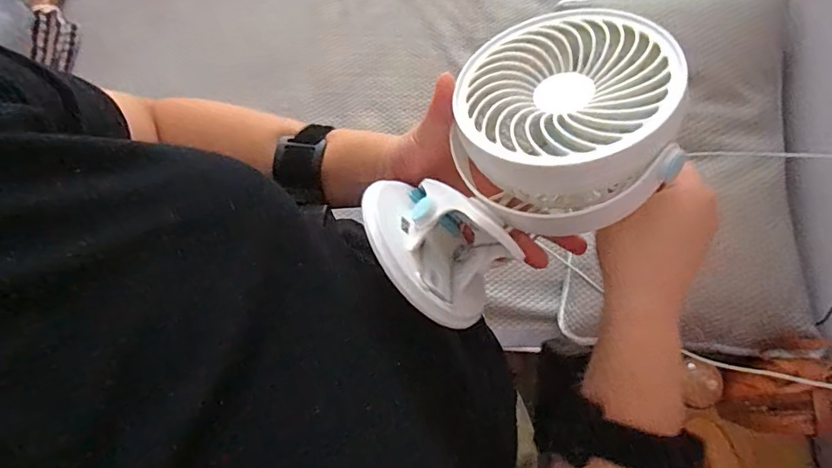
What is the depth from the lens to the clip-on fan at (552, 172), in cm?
30.1
